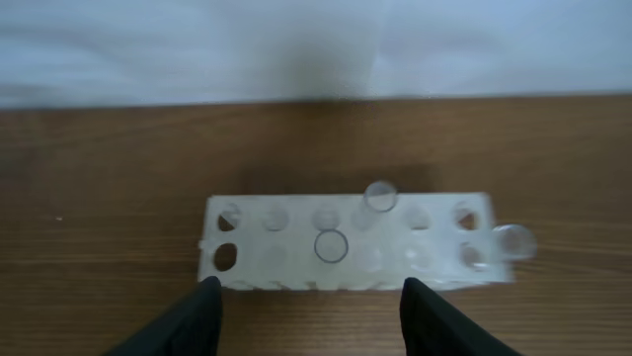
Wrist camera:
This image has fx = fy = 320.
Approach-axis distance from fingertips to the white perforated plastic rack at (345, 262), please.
8.2cm.

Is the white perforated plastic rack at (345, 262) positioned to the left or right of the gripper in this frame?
Right.

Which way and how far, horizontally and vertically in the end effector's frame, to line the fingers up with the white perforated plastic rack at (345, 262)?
1.9cm right, 5.7cm down.

